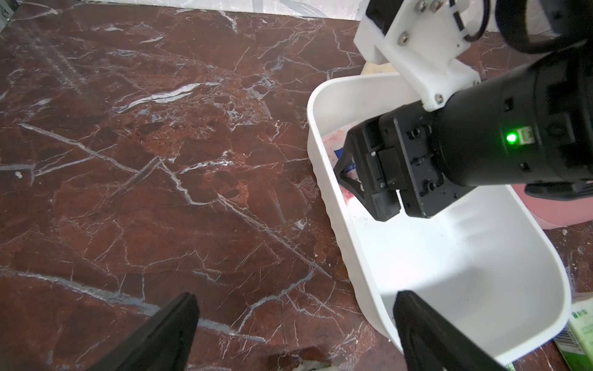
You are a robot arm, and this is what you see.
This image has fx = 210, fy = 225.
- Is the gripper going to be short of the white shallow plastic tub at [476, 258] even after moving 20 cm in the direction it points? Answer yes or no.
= no
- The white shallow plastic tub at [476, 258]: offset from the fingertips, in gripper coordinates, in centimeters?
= 19.1 right, 7.6 down, 9.9 forward
